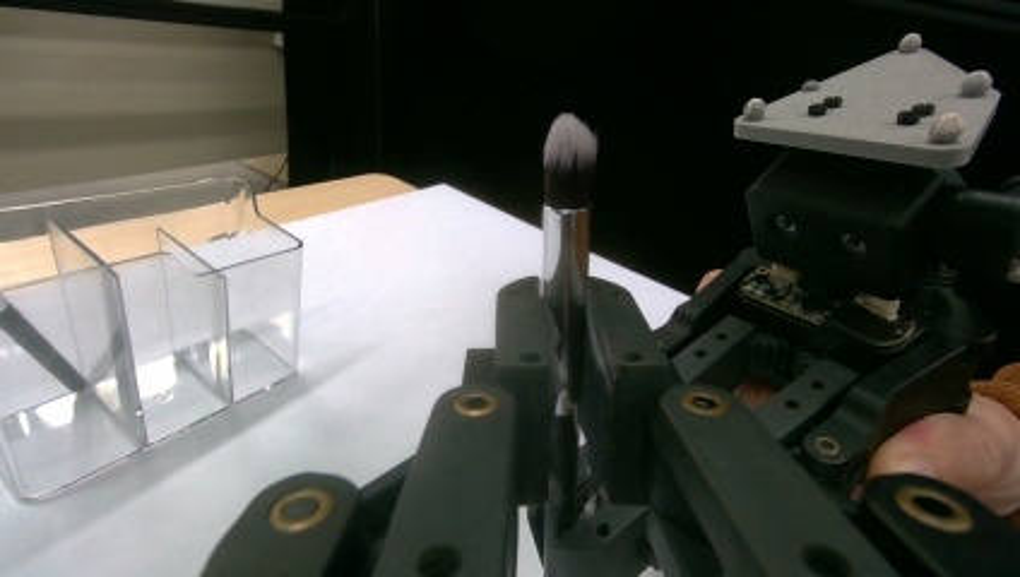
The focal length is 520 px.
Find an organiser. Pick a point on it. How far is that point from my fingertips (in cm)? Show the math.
Where the fingertips would meet: pixel (555, 323), depth ≈ 11.4 cm
Organiser: pixel (150, 275), depth ≈ 20.3 cm
Ahead = object depth - fingertip depth = 20.3 - 11.4 = 8.9 cm
Right of the fingertips ≈ -15.1 cm
Down from the fingertips ≈ -1.3 cm
Distance = sqrt(ahead^2 + right^2 + down^2) = sqrt(8.9^2 + (-15.1)^2 + (-1.3)^2) = 17.6 cm
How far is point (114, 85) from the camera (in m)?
1.226
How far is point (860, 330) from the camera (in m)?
0.138
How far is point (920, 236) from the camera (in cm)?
12.6
